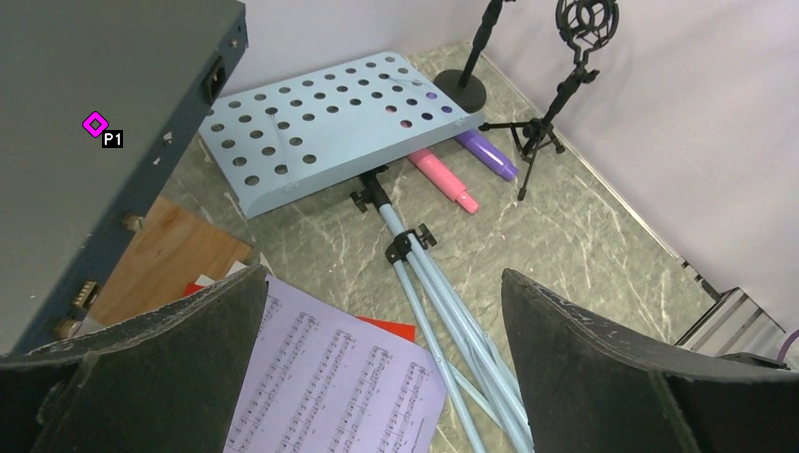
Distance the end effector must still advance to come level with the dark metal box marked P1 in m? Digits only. 0.125
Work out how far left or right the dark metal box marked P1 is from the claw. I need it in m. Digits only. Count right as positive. -0.183
